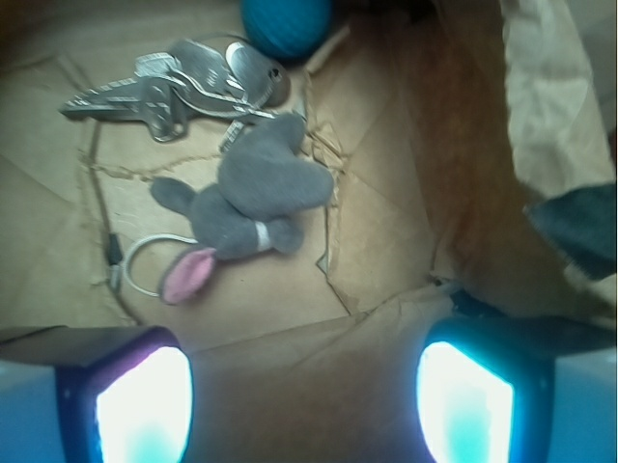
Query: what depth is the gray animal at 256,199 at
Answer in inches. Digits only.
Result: 5.0
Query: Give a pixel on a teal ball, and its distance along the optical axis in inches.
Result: 284,25, 5.3 inches
